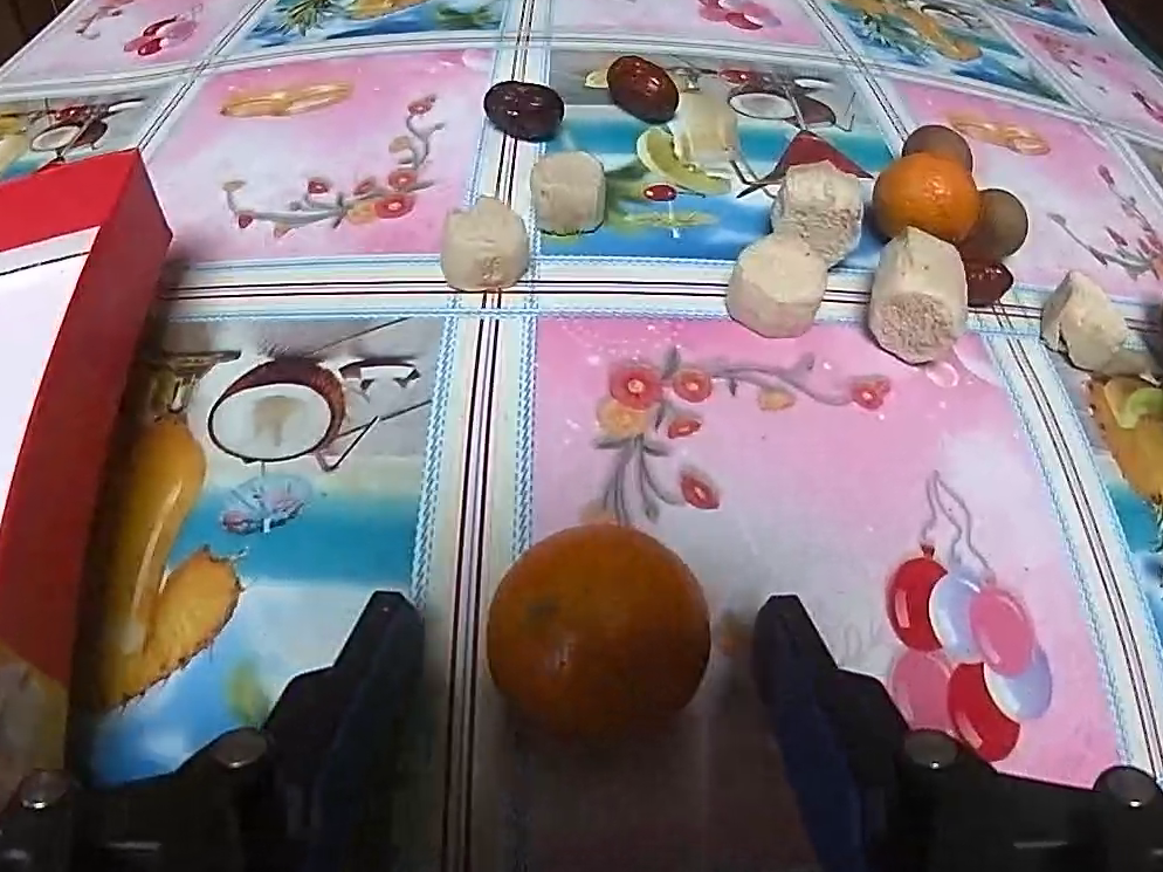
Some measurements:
<question>Packing a shelf left to right in the order shown in the photo, does the brown round fruit located at (x=935, y=138) go in after or before the orange located at (x=597, y=630)?
a) before
b) after</question>
<answer>b)</answer>
<question>Camera's view: is rightward or leftward the way to push the brown round fruit located at (x=935, y=138) so it ends up touching the orange located at (x=597, y=630)?
a) rightward
b) leftward</question>
<answer>b)</answer>
<question>Judging sizes from this photo as if everything were the same distance away, would you underestimate or overestimate the size of the brown round fruit located at (x=935, y=138) relative to the orange located at (x=597, y=630)?
a) underestimate
b) overestimate</question>
<answer>a)</answer>
